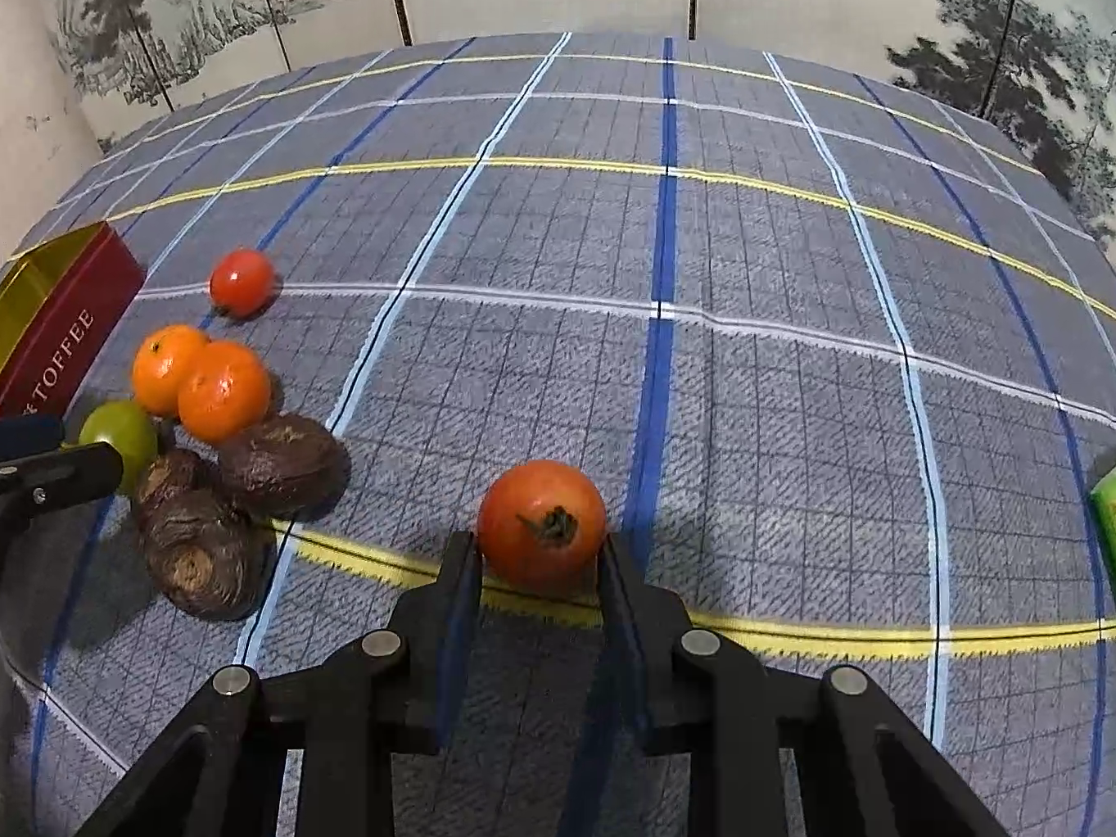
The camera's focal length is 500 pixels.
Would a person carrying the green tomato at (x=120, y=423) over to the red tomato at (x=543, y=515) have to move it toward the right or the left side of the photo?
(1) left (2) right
2
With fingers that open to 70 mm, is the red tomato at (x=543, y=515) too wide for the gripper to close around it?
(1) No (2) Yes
1
